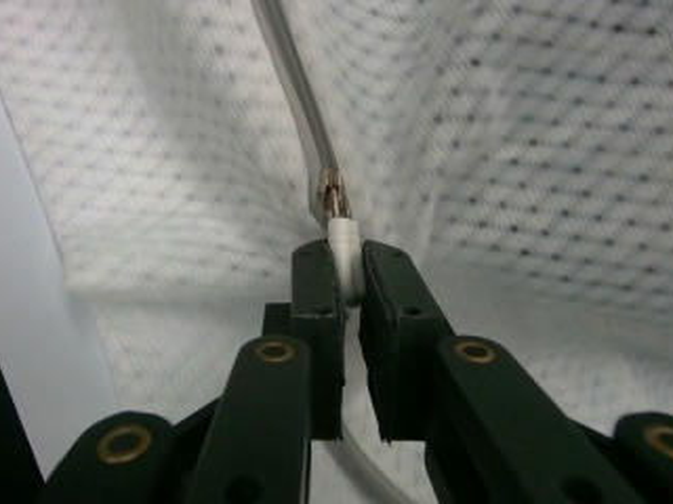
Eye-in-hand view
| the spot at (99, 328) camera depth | 11.8 centimeters |
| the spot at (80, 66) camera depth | 12.7 centimeters |
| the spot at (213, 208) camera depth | 12.7 centimeters |
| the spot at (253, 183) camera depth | 12.2 centimeters |
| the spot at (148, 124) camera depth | 12.9 centimeters |
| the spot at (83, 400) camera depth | 11.1 centimeters |
